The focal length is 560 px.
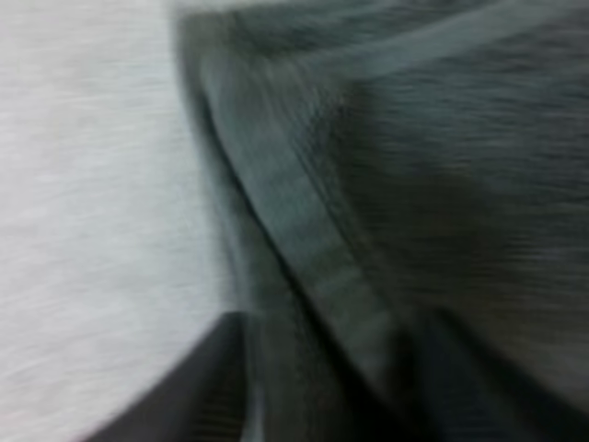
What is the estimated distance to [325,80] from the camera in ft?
0.560

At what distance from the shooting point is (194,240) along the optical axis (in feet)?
0.592

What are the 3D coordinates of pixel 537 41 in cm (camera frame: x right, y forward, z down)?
(6.6, 15.8, -5.2)

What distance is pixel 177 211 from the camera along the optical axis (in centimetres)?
18.0

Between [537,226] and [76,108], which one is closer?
[537,226]

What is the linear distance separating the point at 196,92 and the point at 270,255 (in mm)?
56

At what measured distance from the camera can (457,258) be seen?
15.4 cm

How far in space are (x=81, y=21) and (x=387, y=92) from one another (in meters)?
0.106

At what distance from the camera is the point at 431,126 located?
0.530 feet

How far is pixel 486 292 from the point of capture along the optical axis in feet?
0.496

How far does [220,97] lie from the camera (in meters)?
0.171

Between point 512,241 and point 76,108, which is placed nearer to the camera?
point 512,241

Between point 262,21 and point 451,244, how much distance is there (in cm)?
8.8

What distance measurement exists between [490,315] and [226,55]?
10.8 cm

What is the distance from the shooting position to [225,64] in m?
0.173

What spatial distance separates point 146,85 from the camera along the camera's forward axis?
0.594 feet

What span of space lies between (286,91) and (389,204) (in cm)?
4.7

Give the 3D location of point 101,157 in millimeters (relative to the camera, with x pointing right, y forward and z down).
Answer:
(-68, 192, -24)

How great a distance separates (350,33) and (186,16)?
5.0 cm

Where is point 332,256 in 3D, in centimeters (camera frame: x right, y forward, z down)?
(0.9, 15.7, 0.8)
